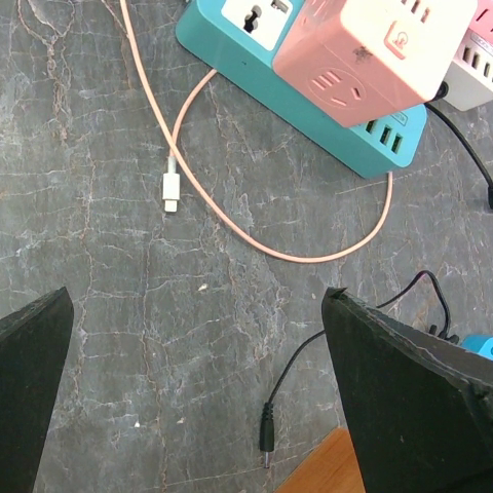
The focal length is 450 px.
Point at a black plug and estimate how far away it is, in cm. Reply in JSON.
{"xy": [268, 428], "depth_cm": 25.3}
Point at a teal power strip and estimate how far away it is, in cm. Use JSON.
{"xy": [374, 148], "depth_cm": 26.0}
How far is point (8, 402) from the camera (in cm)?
10.0
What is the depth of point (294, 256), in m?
0.27
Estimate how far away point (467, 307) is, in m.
0.33
